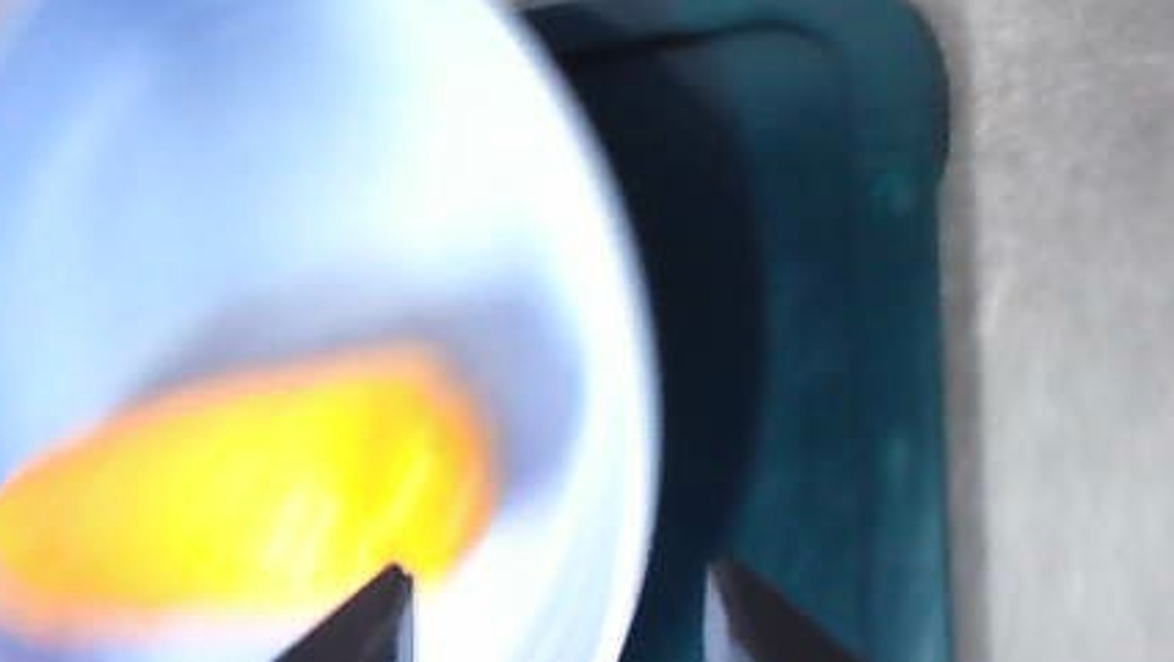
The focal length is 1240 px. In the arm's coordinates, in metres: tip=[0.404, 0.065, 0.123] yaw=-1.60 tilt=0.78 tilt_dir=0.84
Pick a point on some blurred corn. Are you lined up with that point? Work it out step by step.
Blurred corn: pixel (235, 486)
Going straight down, the gripper lands at: (901, 540)
Offset right in the picture: about -0.097 m
Offset up in the picture: about 0.006 m
Picture right, in the arm's axes = (cos(yaw), sin(yaw)) = (cos(-1.60), sin(-1.60)) = (-0.029, -1.000)
Picture up, in the arm's axes = (-sin(yaw), cos(yaw)) = (1.000, -0.029)
Move = offset right * picture right + offset up * picture up = -0.097 * (-0.029, -1.000) + 0.006 * (1.000, -0.029) = (0.009, 0.097) m
Goal = tip + move = (0.404, 0.065) + (0.009, 0.097) = (0.413, 0.162) m
Length of the move = sqrt(0.009^2 + 0.097^2) = 0.097 m
Lined up (within 0.02 m)? 0.097 >= 0.02, so no
